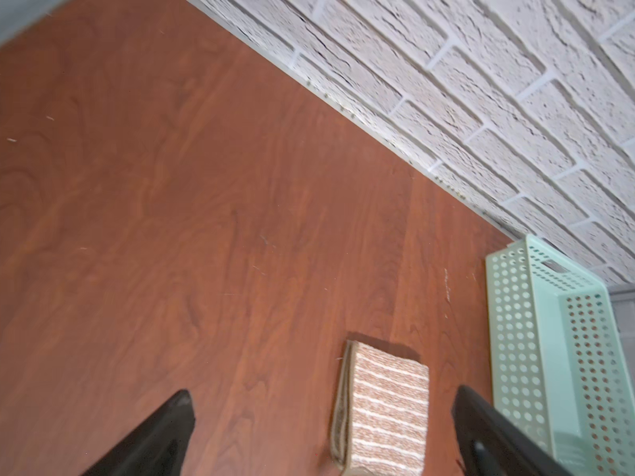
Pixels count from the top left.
[request] the depth at the spot at x=168, y=432 (centimeters)? Roughly is fine. Digits only.
[reply] 7
[request] Would the spot at x=107, y=105 be farther from the viewpoint than the spot at x=418, y=17?
[reply] no
[request] Where along the depth axis is the spot at x=391, y=112, counting from the camera (centimeters)? Roughly is fine. Digits only.
[reply] 46
[request] How far off is the spot at x=164, y=377 from whoever took this picture (centimeters)? Roughly is fine. Digits only.
[reply] 25
[request] How far do you reckon the spot at x=391, y=112 is from the spot at x=418, y=17 (centimeters)? Roughly is fine. Digits only.
[reply] 13
